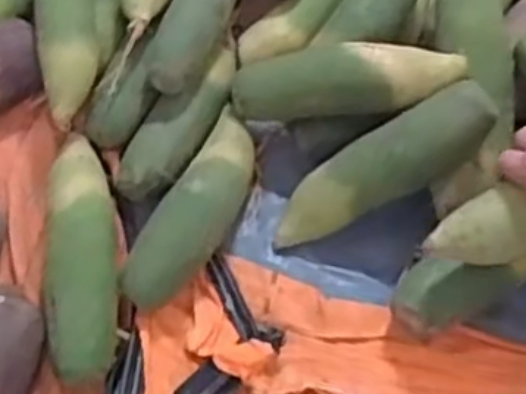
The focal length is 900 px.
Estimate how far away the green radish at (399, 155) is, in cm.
74.6
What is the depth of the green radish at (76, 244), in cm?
74.4
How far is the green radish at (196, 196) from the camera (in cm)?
76.1
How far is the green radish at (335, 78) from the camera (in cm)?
77.1
